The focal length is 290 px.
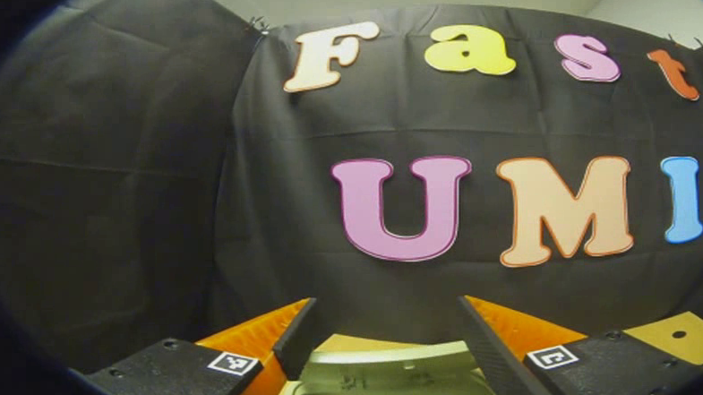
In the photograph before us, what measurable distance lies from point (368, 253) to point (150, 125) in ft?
2.095

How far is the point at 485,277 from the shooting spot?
1.859ft

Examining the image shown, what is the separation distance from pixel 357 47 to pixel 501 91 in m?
0.417

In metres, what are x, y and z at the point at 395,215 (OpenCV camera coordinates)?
(0.100, 0.047, 0.637)

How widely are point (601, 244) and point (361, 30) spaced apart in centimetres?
91.3

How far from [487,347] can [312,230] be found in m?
0.672

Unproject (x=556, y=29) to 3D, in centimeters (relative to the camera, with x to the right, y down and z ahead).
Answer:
(56.0, -54.6, 49.7)

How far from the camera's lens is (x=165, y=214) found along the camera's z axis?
0.569 meters

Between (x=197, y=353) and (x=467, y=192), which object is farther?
(x=467, y=192)

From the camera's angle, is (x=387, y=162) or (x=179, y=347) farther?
(x=387, y=162)

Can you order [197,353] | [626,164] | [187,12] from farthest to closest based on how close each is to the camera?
[187,12], [626,164], [197,353]

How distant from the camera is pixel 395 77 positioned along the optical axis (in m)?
0.634

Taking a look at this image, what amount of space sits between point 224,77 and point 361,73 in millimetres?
429

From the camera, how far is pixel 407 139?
0.613 meters

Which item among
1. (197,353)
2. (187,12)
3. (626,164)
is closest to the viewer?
(197,353)

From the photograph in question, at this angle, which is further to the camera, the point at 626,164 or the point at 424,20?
the point at 424,20

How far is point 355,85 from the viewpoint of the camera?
0.671 m

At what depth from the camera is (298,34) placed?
0.798 meters

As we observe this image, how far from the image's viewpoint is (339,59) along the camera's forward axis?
71.1 centimetres

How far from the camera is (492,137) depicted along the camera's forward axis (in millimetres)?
544

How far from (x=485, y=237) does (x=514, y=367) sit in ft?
1.801

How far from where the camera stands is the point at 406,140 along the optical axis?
24.16 inches

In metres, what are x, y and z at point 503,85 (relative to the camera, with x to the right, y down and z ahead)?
(0.356, -0.306, 0.552)
